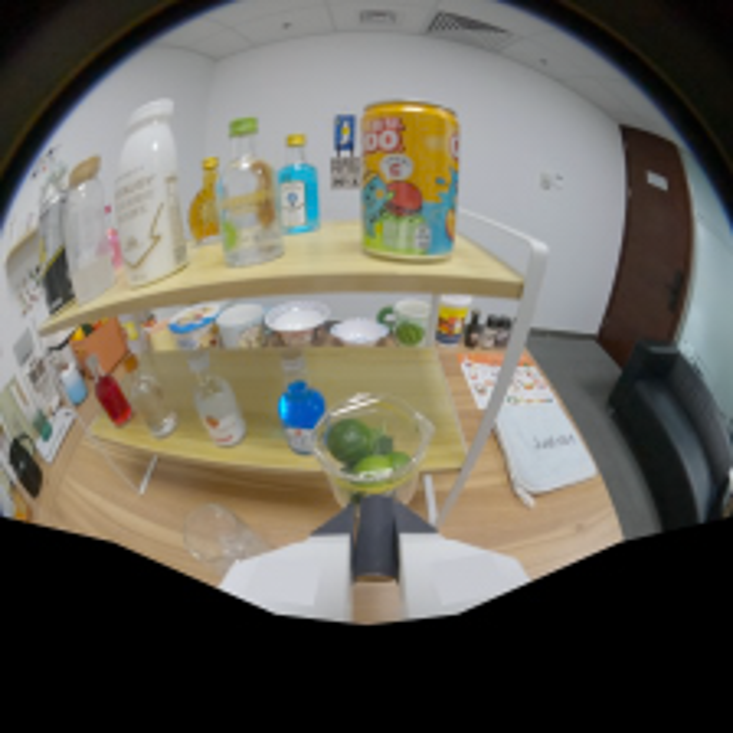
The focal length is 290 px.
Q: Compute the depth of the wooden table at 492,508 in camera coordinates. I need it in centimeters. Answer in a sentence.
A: The camera sees the wooden table at 492,508 at a depth of 34.9 centimeters.
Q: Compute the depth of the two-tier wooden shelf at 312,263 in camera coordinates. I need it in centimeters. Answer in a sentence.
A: The camera sees the two-tier wooden shelf at 312,263 at a depth of 14.7 centimeters.
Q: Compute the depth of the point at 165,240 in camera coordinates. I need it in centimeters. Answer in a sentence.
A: The camera sees the point at 165,240 at a depth of 13.9 centimeters.
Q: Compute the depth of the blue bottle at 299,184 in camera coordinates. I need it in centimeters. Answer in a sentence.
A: The camera sees the blue bottle at 299,184 at a depth of 20.0 centimeters.
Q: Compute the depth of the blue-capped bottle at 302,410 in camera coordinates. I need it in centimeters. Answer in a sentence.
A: The camera sees the blue-capped bottle at 302,410 at a depth of 21.8 centimeters.
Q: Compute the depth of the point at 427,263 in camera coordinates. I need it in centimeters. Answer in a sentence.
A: The camera sees the point at 427,263 at a depth of 14.5 centimeters.
